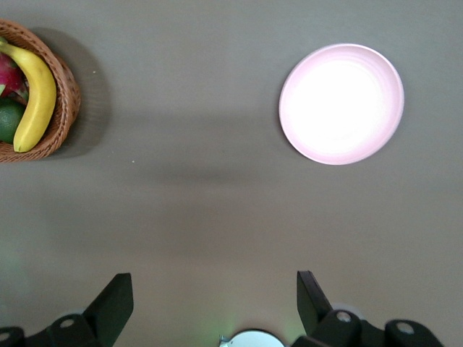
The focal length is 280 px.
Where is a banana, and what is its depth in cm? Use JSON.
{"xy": [36, 118], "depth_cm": 51.7}
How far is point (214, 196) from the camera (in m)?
0.57
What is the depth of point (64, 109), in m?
0.49
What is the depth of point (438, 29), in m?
0.43
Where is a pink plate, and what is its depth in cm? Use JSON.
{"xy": [341, 99], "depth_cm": 47.2}
